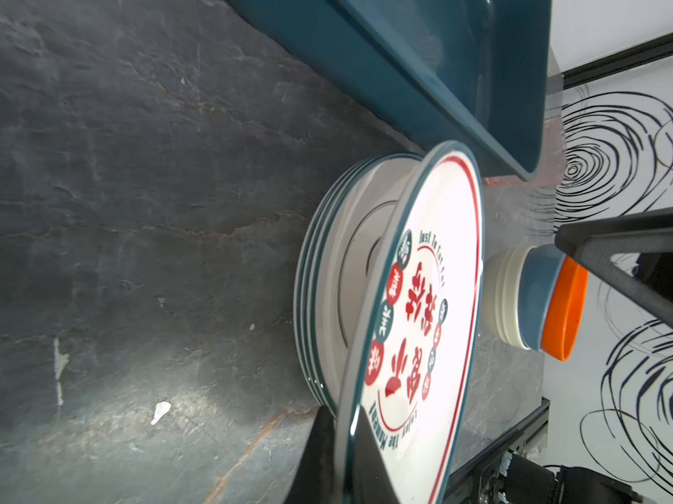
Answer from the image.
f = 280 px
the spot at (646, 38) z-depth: 57.7 cm.
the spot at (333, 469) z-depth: 6.8 cm.
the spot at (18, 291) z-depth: 10.8 cm.
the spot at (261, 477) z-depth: 17.4 cm.
